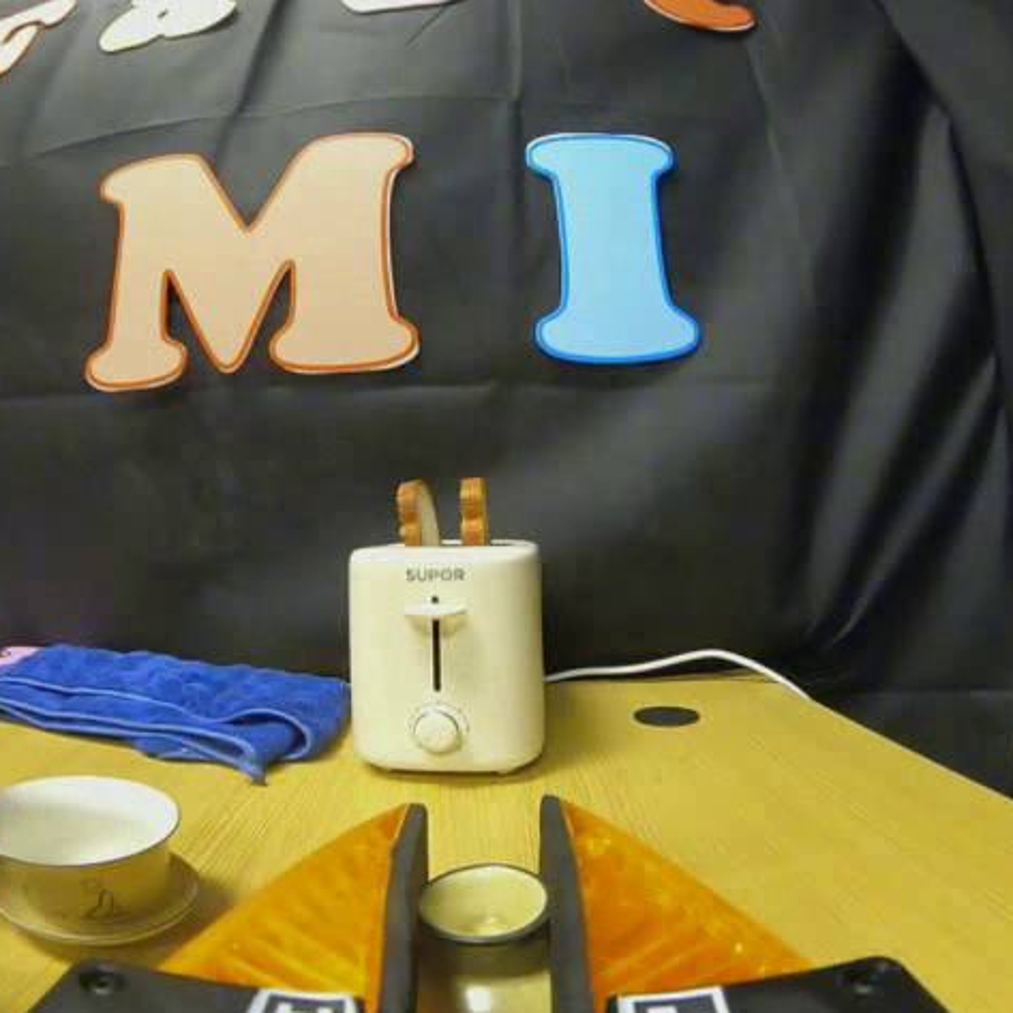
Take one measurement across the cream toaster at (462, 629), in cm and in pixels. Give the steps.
Actual size ≈ 13.9 cm
Edges: (347, 632), (542, 627)
Apparent size = √((542 - 347)² + (632 - 627)²) = 195 px
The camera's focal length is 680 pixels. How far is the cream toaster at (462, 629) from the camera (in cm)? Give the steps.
Distance from the camera = focal length × actual size / apparent size = 680 × 13.9 / 195 = 48.5 cm
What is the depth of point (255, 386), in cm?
71.6
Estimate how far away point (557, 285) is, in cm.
70.8
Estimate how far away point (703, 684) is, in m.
0.713
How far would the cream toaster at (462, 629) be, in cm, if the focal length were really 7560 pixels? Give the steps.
Distance from the camera = focal length × actual size / apparent size = 7560 × 13.9 / 195 = 538.9 cm
